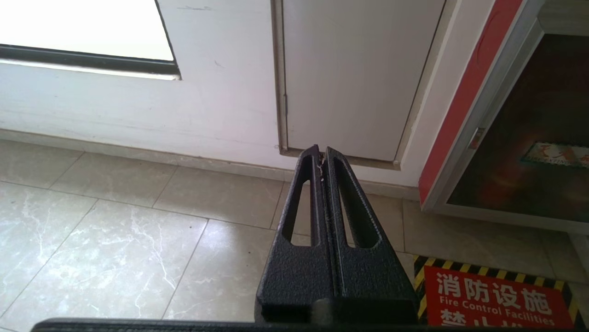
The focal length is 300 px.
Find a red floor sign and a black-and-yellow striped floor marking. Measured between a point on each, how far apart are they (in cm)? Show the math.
Red floor sign: at (473, 300), depth ~ 113.0 cm
Black-and-yellow striped floor marking: at (422, 262), depth ~ 123.8 cm
Offset across the image ~ 18.8 cm
Depth offset = 123.8 - 113.0 = 10.8 cm
Distance = sqrt(offset across the image**2 + depth offset**2) = sqrt(18.8**2 + 10.8**2) = 21.7 cm
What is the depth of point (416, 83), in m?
1.076
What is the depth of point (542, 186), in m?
1.026
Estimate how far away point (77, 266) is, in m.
1.231
